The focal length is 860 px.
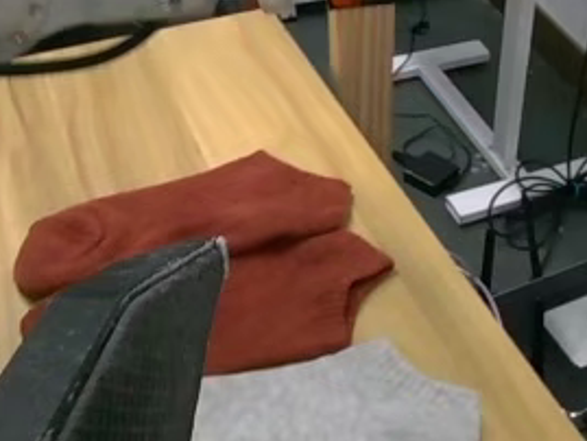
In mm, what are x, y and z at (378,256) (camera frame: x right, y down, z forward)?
(52, 21, 513)

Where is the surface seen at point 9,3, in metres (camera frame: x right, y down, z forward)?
(-0.088, -0.069, 0.283)

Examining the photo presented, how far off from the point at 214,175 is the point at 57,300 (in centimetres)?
49.1

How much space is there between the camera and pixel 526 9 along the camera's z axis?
4.210 feet

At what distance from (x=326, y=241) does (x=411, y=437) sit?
0.474ft

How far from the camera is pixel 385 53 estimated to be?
2.111 ft

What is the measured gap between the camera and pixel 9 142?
2.109 ft

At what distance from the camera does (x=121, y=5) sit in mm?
299

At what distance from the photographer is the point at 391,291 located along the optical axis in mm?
505

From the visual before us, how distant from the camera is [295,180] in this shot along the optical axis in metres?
0.564

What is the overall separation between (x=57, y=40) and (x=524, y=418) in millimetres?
289

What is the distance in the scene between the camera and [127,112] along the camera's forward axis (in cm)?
66.4

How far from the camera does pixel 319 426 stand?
43.2cm

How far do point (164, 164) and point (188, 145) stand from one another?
26 millimetres

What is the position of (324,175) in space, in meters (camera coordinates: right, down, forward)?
(0.022, -0.031, 0.584)

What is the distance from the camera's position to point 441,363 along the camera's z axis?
18.27 inches

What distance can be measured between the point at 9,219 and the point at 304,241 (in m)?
0.192
